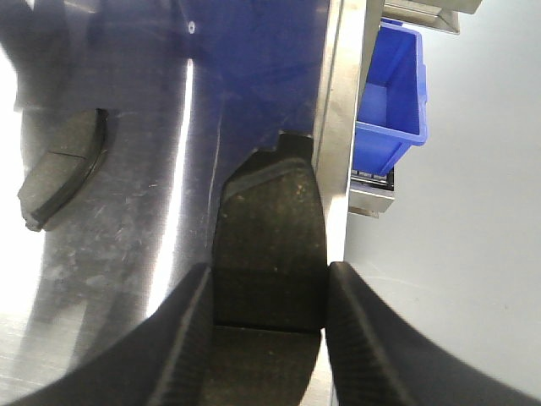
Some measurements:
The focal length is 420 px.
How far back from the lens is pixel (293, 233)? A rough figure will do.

12cm

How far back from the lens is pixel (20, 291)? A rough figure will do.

28cm

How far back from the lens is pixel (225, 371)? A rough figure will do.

12cm

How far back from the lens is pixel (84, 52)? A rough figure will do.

41cm

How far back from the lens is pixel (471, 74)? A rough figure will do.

163cm

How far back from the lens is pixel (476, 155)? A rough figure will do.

144cm

